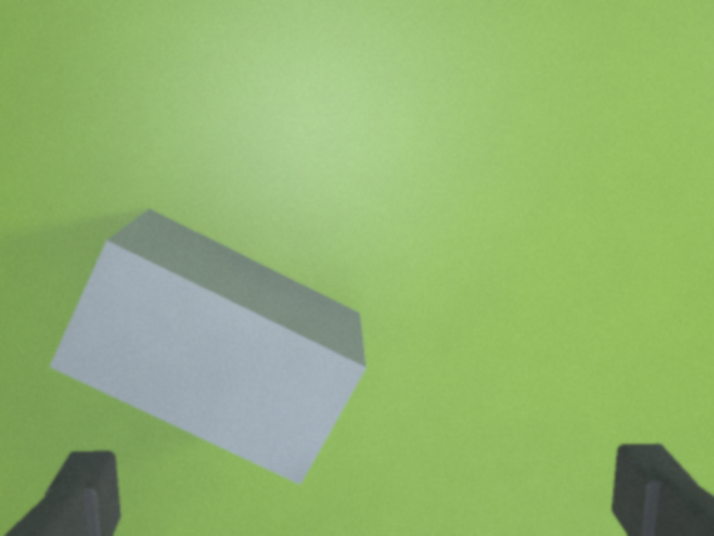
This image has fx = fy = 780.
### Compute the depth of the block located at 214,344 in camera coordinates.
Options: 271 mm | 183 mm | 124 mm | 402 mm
183 mm

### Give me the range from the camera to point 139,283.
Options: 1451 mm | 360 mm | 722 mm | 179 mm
179 mm

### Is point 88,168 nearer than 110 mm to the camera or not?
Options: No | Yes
No

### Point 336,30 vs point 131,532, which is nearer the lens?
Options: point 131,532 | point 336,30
point 336,30

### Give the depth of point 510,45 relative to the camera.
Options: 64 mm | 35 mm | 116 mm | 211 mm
211 mm

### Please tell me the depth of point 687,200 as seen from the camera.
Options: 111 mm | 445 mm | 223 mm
223 mm

